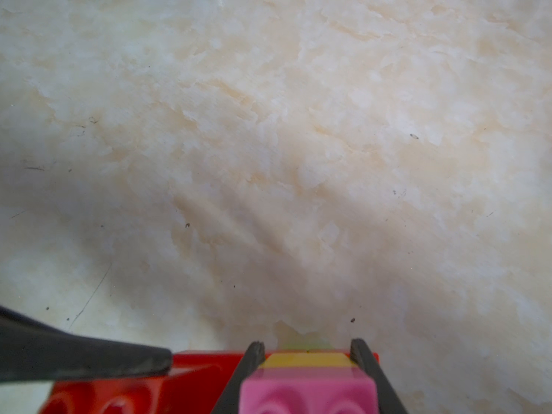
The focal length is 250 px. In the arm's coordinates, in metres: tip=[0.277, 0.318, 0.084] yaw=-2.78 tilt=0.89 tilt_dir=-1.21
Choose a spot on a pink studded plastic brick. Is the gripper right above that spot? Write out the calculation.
Pink studded plastic brick: at (299, 405)
Spot straight below the gripper: (309, 356)
Offset right in the image ≈ -0.002 m
Offset up in the image ≈ -0.007 m
Image right, in the arm's axes = (cos(yaw), sin(yaw)) = (cos(-2.78), sin(-2.78)) = (-0.935, -0.354)
Image up, in the arm's axes = (-sin(yaw), cos(yaw)) = (0.354, -0.935)
Move = offset right × image right + offset up × image up = -0.002 × (-0.935, -0.354) + (-0.007) × (0.354, -0.935) = (-0.001, 0.007) m
Target = tip + move = (0.277, 0.318) + (-0.001, 0.007) = (0.276, 0.325) m
Length of the move = √((-0.001)² + 0.007²) = 0.007 m
Lined up (within 0.02 m)? 0.007 < 0.02, so yes
